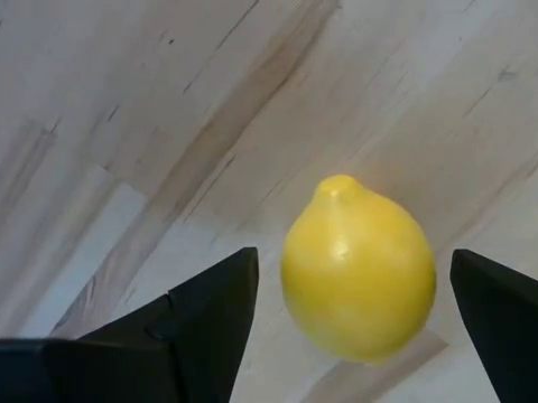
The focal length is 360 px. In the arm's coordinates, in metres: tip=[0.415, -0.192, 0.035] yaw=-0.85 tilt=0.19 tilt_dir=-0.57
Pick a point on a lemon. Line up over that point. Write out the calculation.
Lemon: at (358, 281)
Spot straight below the gripper: (354, 267)
Error right in the image ≈ -0.005 m
Error up in the image ≈ 0.007 m, after correcting for the viewing angle (in raw pixels, the point is below the landing spot)
Image right, in the arm's axes = (cos(yaw), sin(yaw)) = (cos(-0.85), sin(-0.85)) = (0.660, -0.751)
Image up, in the arm's axes = (-sin(yaw), cos(yaw)) = (0.751, 0.660)
Move = error right · image right + error up · image up = -0.005 · (0.660, -0.751) + 0.007 · (0.751, 0.660) = (0.002, 0.008) m
Goal = tip + move = (0.415, -0.192) + (0.002, 0.008) = (0.417, -0.184) m
Length of the move = √(0.002² + 0.008²) = 0.008 m
Lined up before the move (within 0.02 m)? 0.008 < 0.02, so yes
